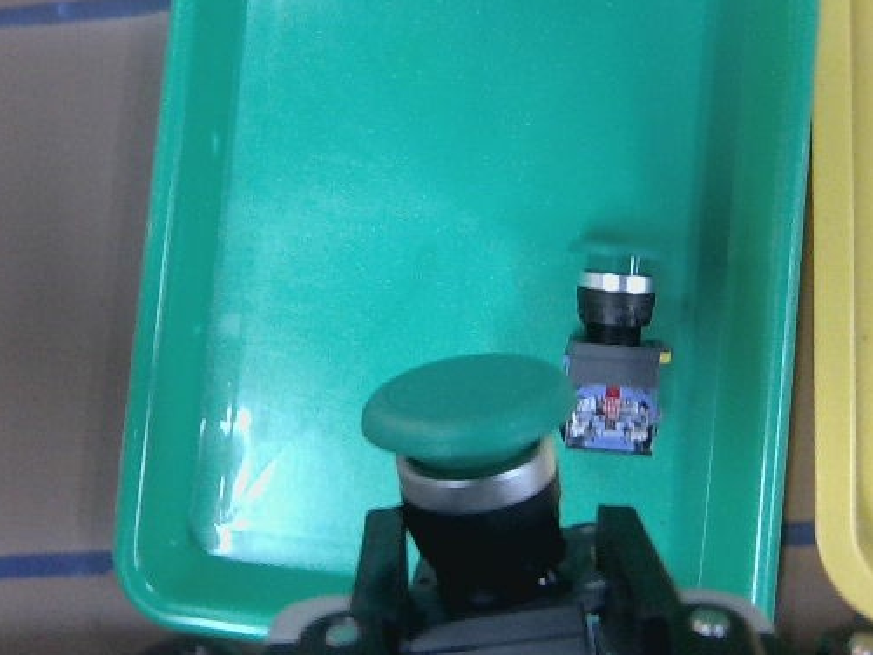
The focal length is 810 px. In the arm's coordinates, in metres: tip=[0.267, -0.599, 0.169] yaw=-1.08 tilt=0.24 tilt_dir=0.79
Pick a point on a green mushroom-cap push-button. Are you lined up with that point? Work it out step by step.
Green mushroom-cap push-button: at (467, 411)
Where the gripper would land: (500, 556)
Error right in the image ≈ -0.005 m
Error up in the image ≈ 0.030 m
Image right, in the arm's axes = (cos(yaw), sin(yaw)) = (cos(-1.08), sin(-1.08)) = (0.471, -0.882)
Image up, in the arm's axes = (-sin(yaw), cos(yaw)) = (0.882, 0.471)
Move = error right × image right + error up × image up = -0.005 × (0.471, -0.882) + 0.030 × (0.882, 0.471) = (0.024, 0.019) m
Target = tip + move = (0.267, -0.599) + (0.024, 0.019) = (0.291, -0.580) m
Distance to move = √(0.024² + 0.019²) = 0.031 m
Lined up (within 0.02 m)? 0.031 ≥ 0.02, so no
